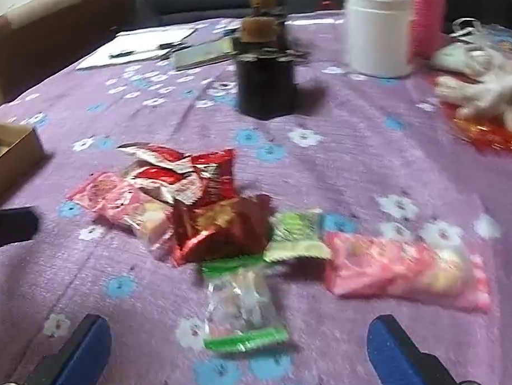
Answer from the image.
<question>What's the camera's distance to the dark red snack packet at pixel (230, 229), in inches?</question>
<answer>7.5in</answer>
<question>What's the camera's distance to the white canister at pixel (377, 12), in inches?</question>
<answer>12.3in</answer>
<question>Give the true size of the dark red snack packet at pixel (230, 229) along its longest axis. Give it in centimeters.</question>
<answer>5.6cm</answer>
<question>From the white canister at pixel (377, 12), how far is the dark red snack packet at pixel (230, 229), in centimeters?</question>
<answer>30.8cm</answer>
